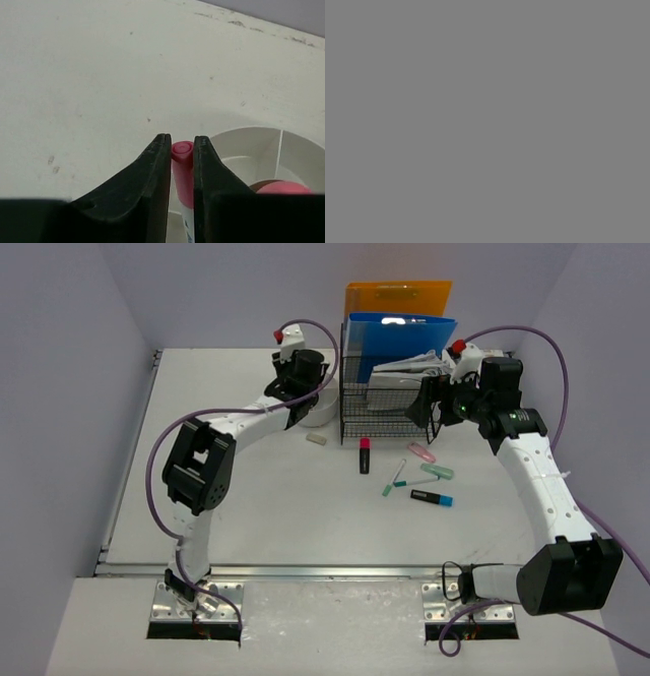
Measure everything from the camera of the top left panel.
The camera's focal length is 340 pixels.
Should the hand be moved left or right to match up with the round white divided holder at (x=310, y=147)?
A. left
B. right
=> B
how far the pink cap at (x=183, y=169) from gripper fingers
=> 1.3 centimeters
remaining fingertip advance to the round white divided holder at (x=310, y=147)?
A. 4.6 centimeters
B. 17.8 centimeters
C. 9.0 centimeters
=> A
